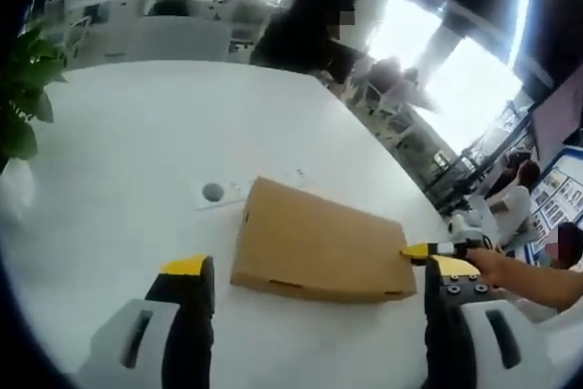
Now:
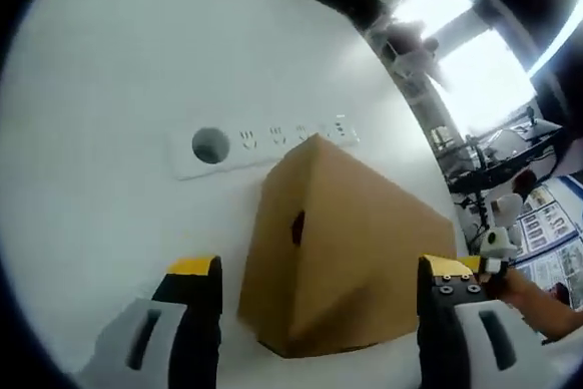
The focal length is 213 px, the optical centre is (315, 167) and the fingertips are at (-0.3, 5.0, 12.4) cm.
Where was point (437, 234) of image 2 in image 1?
[385, 235]
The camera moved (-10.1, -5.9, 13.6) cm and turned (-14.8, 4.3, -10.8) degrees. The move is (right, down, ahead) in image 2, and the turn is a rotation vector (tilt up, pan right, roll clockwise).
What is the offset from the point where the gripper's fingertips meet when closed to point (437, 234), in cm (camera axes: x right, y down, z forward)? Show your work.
In image 1: (385, 235)
Lens distortion: too large to triangulate
Depth by eye ≈ 24.0 cm
Right of the camera ≈ 16.3 cm
Down from the camera ≈ 8.9 cm
From the fingertips = (right, down, depth) - fingertips = (16.3, 8.9, 24.0) - (-0.3, 5.0, 12.4) = (16.6, 3.9, 11.6) cm
Would the fingertips close on that exact spot? no
